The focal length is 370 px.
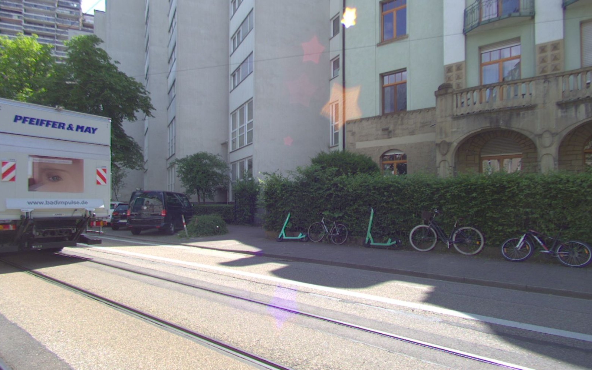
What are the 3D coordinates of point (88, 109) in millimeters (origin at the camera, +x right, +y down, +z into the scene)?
(-4572, -1615, 7858)

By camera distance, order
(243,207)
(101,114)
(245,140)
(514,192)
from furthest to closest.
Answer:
(245,140), (243,207), (514,192), (101,114)

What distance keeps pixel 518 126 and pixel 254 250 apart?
31.2ft

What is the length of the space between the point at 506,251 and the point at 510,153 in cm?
668

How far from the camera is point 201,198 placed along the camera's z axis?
24.3m

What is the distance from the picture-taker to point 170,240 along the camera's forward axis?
14.1 m

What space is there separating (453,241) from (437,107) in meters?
8.18

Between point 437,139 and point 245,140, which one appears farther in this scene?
point 245,140

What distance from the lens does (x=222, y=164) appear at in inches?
1042

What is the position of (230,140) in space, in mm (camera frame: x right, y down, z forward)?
(-5089, -3319, 28147)

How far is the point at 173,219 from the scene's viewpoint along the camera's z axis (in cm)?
1664

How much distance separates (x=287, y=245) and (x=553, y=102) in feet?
30.8

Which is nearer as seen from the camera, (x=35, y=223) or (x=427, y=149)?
(x=35, y=223)

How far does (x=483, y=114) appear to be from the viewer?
1333 centimetres

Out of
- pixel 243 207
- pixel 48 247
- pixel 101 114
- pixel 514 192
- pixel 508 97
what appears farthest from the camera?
pixel 243 207

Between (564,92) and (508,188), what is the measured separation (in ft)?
16.5

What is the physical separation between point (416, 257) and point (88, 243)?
25.9 feet

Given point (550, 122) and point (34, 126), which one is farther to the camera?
point (550, 122)

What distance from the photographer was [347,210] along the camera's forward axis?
39.7 feet

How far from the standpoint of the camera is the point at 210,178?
2478 cm

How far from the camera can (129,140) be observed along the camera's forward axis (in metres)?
8.66

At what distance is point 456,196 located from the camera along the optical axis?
10.1m

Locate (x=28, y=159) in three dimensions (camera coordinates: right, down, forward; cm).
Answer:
(-521, -48, 686)
